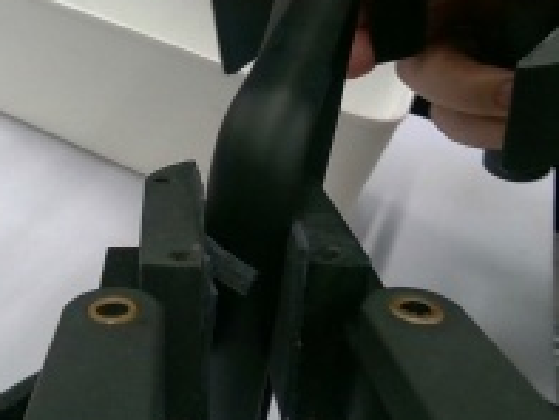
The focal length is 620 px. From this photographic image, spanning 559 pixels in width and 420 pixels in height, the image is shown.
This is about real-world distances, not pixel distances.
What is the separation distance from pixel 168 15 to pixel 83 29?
3.48 inches

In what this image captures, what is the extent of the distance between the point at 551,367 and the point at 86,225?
25.6 cm

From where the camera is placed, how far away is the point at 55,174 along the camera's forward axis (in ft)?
1.149

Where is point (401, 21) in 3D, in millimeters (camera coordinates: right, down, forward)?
(38, -61, 209)

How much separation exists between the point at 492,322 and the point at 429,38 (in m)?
0.192

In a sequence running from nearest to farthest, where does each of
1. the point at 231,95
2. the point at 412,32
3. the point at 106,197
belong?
the point at 412,32 < the point at 231,95 < the point at 106,197

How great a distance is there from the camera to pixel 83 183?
0.352m

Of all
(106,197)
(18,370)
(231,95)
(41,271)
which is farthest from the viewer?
(106,197)

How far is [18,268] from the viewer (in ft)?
0.951

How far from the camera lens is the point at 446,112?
23.5cm

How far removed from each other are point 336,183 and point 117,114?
0.128 metres

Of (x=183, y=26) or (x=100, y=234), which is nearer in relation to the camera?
(x=100, y=234)

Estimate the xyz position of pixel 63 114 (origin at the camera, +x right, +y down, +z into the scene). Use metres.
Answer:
(-0.131, -0.058, 0.358)

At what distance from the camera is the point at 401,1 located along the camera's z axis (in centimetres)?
20.4

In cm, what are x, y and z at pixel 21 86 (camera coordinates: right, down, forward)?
(-15.7, -7.6, 35.5)

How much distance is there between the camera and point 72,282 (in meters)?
0.294

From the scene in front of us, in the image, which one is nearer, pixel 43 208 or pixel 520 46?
pixel 520 46

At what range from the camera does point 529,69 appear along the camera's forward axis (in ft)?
0.389

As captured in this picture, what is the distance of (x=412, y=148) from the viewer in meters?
0.485

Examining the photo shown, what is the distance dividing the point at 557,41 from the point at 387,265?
25.9 cm

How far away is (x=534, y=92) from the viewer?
0.395 ft

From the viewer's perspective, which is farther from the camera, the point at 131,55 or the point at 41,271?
the point at 131,55

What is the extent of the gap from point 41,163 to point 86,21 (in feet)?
0.302
